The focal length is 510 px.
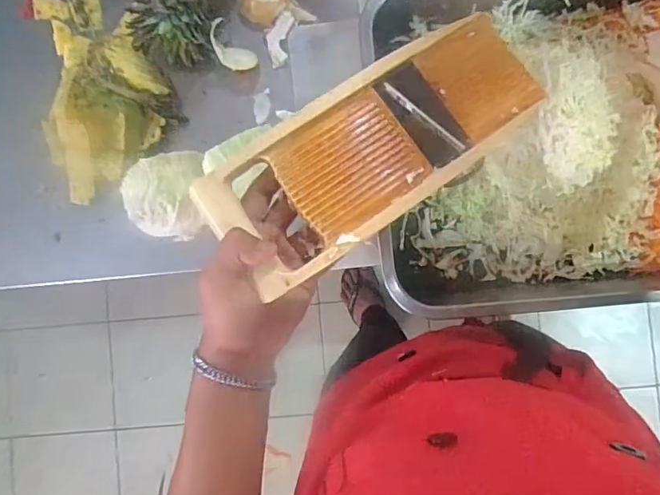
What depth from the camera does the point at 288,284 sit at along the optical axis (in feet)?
1.228

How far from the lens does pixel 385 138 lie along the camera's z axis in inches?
14.83

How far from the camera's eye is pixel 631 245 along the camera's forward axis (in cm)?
52.6

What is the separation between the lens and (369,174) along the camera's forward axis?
0.374 metres

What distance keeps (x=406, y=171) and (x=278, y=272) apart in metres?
0.121

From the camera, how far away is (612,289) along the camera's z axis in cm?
53.8

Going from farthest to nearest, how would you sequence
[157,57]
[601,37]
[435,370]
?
[157,57] > [601,37] > [435,370]

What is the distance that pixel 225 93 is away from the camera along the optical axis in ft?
1.904

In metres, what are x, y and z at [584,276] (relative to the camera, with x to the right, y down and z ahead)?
(0.275, 0.031, 0.530)

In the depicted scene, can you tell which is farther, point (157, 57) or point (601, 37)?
point (157, 57)

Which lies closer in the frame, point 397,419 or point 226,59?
point 397,419

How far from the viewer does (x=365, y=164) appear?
1.226ft

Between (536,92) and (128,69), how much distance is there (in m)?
0.412

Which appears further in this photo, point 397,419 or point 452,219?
point 452,219

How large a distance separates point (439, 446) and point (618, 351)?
1260mm

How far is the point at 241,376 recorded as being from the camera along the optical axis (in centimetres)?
39.0

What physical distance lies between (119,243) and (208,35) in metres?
0.262

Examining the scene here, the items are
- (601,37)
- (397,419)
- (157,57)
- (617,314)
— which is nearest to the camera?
(397,419)

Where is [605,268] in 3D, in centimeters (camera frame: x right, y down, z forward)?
(29.9, 2.3, 53.1)

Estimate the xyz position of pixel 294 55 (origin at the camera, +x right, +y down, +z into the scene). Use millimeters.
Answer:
(-39, -222, 574)

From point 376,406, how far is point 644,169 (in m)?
0.368

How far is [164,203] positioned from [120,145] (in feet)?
0.316

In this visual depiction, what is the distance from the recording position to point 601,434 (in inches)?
12.30
